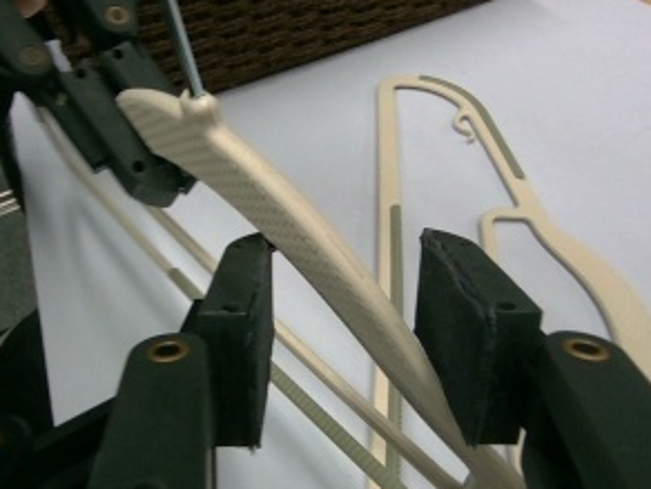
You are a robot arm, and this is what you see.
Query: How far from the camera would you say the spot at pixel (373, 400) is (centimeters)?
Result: 21.2
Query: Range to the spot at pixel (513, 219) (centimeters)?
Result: 26.9
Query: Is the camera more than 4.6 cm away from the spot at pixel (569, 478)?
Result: Yes.
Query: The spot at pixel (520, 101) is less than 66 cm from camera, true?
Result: Yes.
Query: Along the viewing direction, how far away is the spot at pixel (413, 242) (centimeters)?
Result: 26.4
